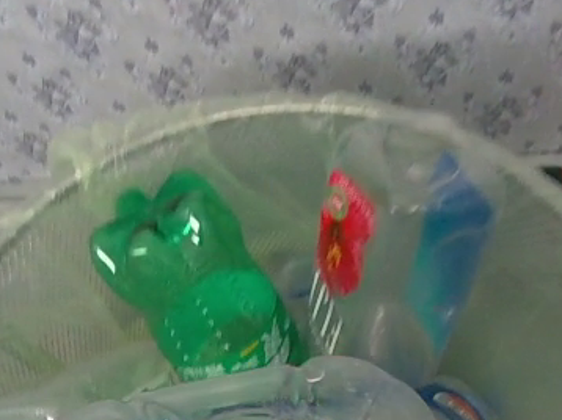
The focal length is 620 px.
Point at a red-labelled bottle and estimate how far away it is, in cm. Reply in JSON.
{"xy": [347, 234], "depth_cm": 22.5}
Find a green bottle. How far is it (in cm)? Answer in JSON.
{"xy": [193, 282], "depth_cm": 25.4}
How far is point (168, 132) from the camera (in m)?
0.259
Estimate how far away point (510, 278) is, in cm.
24.7
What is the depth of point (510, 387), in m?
0.286
